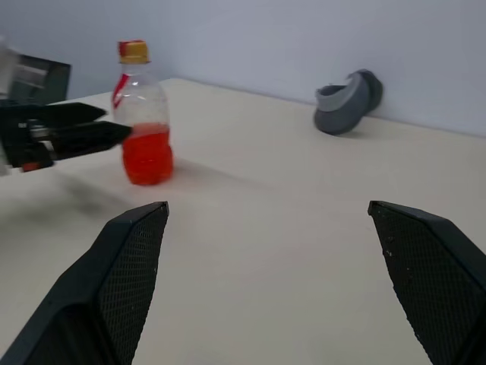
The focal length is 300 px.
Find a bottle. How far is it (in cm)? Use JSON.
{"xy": [140, 108], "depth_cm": 31.0}
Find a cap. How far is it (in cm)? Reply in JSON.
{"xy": [134, 51], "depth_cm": 30.1}
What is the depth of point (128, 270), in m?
0.069
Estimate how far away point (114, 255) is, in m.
0.064
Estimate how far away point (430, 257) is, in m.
0.071
